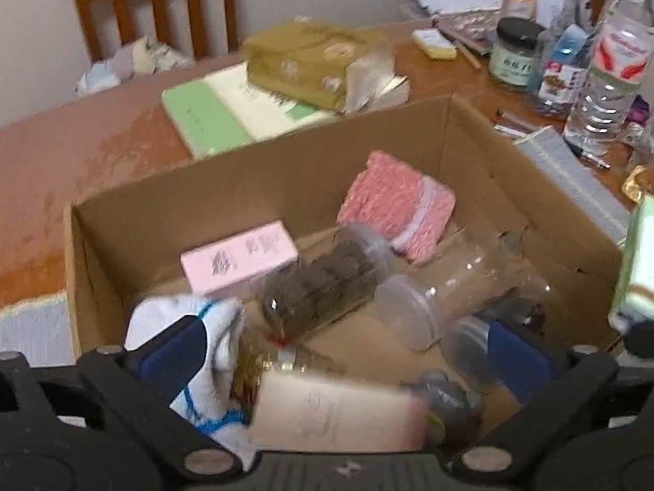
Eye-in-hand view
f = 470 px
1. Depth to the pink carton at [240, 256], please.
32.9 centimetres
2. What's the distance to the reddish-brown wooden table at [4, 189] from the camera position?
41.5 centimetres
